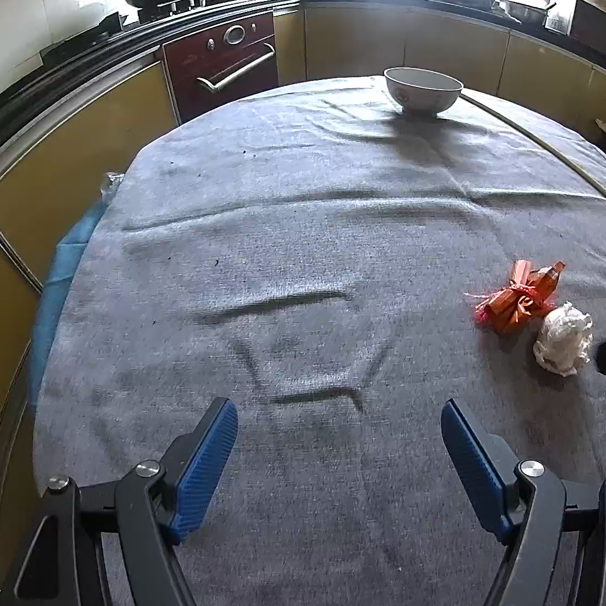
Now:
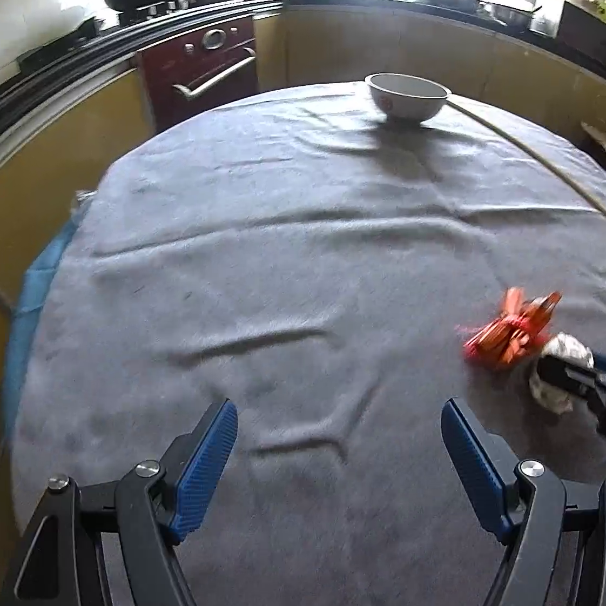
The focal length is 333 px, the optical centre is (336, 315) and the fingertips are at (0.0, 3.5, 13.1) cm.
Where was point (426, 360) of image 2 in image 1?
[440, 321]
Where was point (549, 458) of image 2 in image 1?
[555, 424]
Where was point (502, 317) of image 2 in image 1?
[510, 285]
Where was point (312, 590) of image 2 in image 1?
[326, 538]
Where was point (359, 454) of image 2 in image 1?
[376, 405]
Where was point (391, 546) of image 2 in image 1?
[403, 496]
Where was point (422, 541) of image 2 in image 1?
[434, 492]
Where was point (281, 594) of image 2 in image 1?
[295, 542]
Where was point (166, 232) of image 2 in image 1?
[194, 208]
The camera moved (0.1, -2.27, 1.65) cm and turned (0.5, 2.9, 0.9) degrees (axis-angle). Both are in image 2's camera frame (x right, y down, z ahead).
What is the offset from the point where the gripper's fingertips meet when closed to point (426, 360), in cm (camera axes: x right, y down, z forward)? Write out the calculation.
In image 1: (440, 321)
Lens distortion: small
Corrected for the turn = (440, 321) rotated by (-0.5, -2.9, -0.9) degrees = (422, 322)
Shift in y = 322 − 360 = -38 px
Pixels from centre = 322 − 315 = 7 px
Depth = (focal length × move down − pixels from centre × move ahead) ÷ shift = (333 × (-2.27) − 7 × 1.65) ÷ (-38) = (-755.91 − 11.55) ÷ (-38) = -767.46 ÷ (-38) = 20.2 cm
Right of the camera ≈ 5.7 cm
Down from the camera ≈ 2.8 cm
Offset = (right, down, depth) − fingertips = (5.7, 2.8, 20.2) − (0.0, 3.5, 13.1) = (5.7, -0.7, 7.1) cm
Between the fingers? no
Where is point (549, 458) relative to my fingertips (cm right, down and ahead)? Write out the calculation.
In image 1: (555, 424)
Lens distortion: too large to triangulate
Depth by eye ≈ 16.6 cm
Right of the camera ≈ 13.6 cm
Down from the camera ≈ 9.1 cm
Offset = (right, down, depth) − fingertips = (13.6, 9.1, 16.6) − (0.0, 3.5, 13.1) = (13.6, 5.6, 3.5) cm
Between the fingers? no
